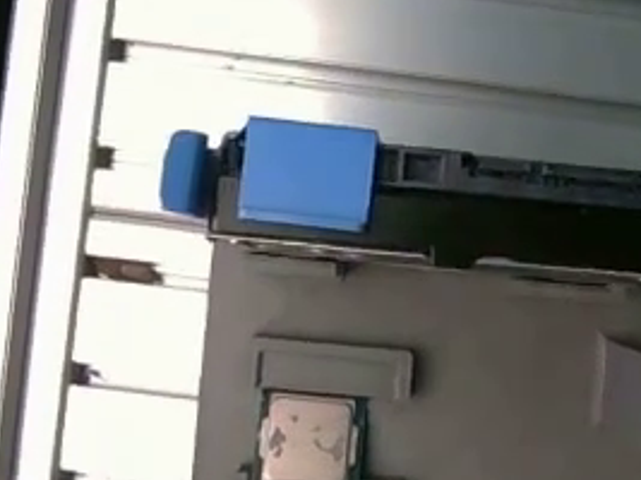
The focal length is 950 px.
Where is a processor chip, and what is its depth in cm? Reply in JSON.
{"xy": [308, 438], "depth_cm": 33.2}
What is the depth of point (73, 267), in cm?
34.6
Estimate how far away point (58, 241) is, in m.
0.345
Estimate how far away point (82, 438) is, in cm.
34.7
